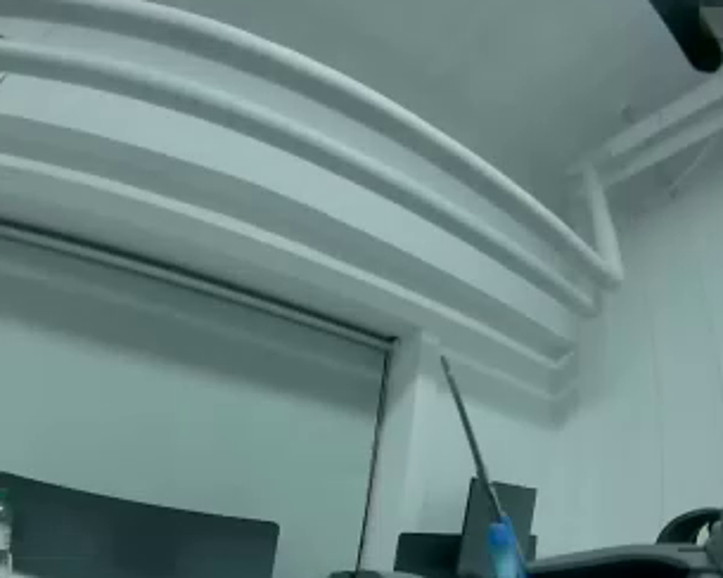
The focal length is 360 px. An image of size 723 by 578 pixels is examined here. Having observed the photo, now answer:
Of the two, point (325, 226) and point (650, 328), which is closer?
point (325, 226)

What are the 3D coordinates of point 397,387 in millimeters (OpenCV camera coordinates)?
(148, 398, 1425)

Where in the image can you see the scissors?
(501, 562)

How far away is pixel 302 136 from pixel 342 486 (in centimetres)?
121.5

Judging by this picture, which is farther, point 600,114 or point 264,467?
point 600,114

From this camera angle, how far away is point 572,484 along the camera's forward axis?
4.875 ft

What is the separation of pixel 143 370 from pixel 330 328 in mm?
732

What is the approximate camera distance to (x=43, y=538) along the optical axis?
55.4 cm

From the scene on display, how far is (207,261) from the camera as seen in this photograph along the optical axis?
49.13 inches

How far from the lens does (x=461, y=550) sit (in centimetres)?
83.6

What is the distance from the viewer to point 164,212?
1153 mm

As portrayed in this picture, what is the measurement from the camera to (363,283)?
55.43 inches

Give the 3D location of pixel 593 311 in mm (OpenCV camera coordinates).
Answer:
(1106, 54, 1562)

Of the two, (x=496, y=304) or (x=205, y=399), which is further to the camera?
(x=496, y=304)

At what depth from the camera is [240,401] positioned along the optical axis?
3.932 feet

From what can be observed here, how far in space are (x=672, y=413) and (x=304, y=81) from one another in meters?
1.977

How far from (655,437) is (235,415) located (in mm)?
1891

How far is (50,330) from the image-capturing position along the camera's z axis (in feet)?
3.286
